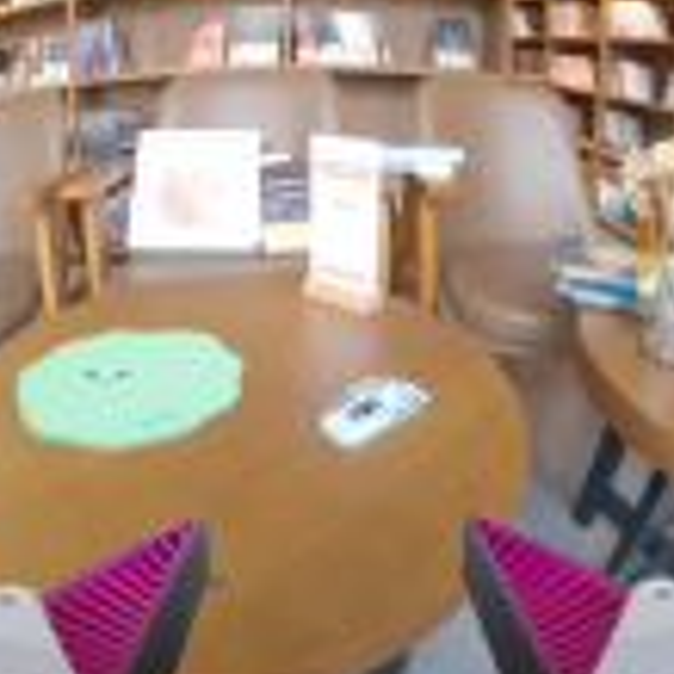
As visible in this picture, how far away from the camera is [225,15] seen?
2021 mm

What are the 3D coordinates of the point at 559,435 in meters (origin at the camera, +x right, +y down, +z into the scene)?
(0.571, 0.257, 1.297)

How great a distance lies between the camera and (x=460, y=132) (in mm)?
1252

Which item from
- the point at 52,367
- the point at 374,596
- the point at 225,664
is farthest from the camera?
the point at 52,367

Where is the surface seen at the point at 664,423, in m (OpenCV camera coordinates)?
(0.340, 0.092, 0.484)

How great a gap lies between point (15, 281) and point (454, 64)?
73.94 inches

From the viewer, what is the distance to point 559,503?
107.2 centimetres

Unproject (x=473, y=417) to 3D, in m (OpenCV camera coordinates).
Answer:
(0.130, 0.077, 0.504)

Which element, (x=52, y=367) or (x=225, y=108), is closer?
(x=52, y=367)

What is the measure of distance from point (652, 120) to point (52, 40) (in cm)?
317.3

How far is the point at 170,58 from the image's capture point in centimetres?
209.2

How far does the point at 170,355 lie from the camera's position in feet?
1.922

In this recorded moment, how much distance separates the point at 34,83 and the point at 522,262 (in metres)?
2.066

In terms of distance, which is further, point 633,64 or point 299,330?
point 633,64

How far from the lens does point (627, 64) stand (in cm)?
250.5

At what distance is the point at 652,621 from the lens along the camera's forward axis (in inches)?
3.31

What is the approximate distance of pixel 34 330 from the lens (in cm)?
62.6

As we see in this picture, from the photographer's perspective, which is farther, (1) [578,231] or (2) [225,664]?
(1) [578,231]

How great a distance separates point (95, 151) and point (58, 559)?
208.2 cm

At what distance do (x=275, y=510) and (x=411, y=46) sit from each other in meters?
2.281

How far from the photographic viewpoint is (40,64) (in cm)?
181.4

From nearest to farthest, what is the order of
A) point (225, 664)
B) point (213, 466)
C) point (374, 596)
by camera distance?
point (225, 664)
point (374, 596)
point (213, 466)

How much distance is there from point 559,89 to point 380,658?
3953 millimetres
